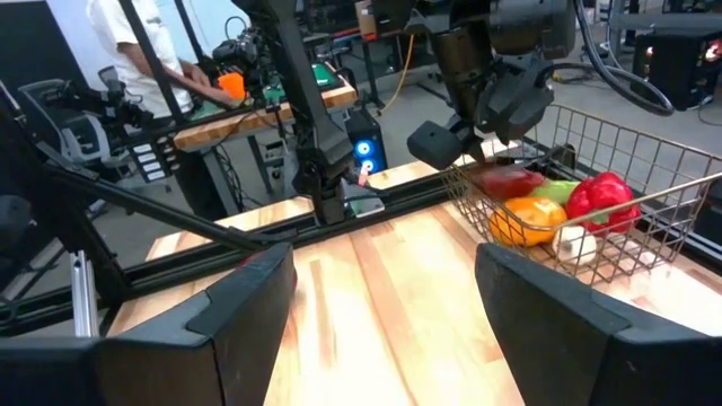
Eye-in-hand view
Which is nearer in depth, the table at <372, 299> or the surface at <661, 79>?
the table at <372, 299>
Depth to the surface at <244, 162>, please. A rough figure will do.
about 2.9 meters
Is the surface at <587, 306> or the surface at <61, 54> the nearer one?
the surface at <587, 306>
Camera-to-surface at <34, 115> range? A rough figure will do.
about 2.8 meters
